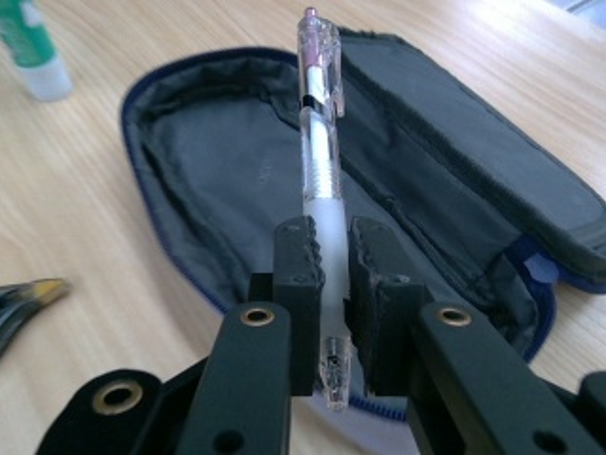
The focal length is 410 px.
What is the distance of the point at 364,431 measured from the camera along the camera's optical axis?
0.442 feet

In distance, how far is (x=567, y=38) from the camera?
34.5cm

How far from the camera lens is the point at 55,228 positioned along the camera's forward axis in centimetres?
21.0

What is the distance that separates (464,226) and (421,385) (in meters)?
0.13

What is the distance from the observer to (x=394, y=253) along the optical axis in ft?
0.28

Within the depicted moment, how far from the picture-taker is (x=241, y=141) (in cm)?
23.7

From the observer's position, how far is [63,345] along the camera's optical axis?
6.98 inches

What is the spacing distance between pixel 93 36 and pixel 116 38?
1.7 centimetres

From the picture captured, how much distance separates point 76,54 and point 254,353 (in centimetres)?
31.5

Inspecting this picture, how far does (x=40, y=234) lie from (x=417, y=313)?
0.21 metres

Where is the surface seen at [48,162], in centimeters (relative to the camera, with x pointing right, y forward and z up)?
(-14.8, 23.6, 3.8)

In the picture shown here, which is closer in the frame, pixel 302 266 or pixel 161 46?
pixel 302 266

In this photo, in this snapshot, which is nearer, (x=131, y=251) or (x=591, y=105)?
(x=131, y=251)

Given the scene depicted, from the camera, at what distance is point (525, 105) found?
0.29m

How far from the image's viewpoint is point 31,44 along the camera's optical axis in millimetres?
236

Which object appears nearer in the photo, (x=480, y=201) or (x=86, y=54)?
(x=480, y=201)

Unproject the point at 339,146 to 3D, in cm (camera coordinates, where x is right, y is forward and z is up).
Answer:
(2.1, 23.9, 4.6)
